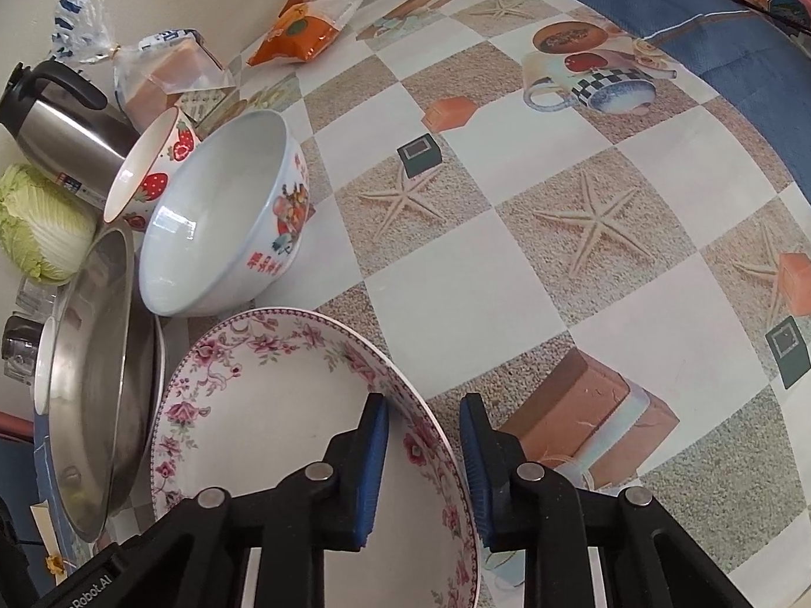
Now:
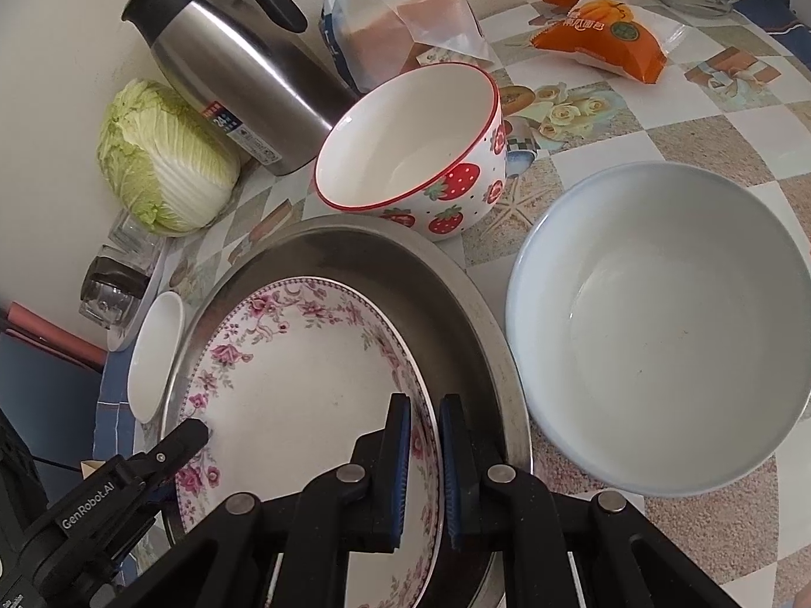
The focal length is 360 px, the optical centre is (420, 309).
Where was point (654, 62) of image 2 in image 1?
[319, 41]
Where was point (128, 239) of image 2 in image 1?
[30, 299]
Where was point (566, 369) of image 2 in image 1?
[186, 272]
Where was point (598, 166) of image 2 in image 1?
hidden
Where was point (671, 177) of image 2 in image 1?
[231, 130]
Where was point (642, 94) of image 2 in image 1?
[312, 69]
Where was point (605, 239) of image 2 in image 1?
[209, 187]
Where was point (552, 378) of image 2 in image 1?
[168, 276]
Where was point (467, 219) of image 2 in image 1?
hidden
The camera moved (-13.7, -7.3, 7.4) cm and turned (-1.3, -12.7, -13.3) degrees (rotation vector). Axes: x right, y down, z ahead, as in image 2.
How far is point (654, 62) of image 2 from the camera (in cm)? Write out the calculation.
Match in image 1: (319, 41)
Lens distortion: too large to triangulate
Depth by eye ≈ 16.1 cm
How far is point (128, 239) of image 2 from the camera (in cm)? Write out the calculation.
Match in image 1: (30, 299)
Lens distortion: too large to triangulate
Depth by eye ≈ 44.6 cm
